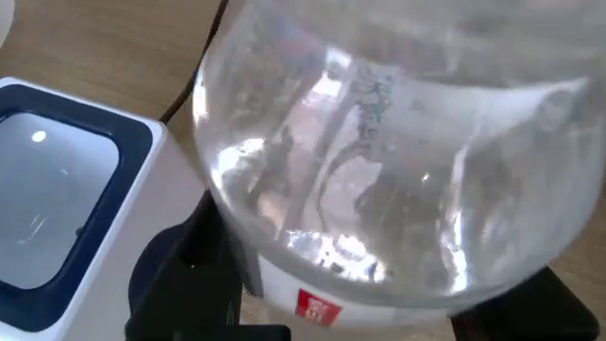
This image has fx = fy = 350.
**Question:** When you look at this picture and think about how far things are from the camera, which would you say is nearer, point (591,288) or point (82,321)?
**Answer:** point (82,321)

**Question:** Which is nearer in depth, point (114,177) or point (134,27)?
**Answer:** point (114,177)

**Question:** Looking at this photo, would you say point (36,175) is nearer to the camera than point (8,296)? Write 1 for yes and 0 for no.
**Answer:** 0

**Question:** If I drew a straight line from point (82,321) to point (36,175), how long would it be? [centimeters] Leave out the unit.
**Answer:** 7.1

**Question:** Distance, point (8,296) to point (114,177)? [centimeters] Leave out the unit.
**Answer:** 5.8

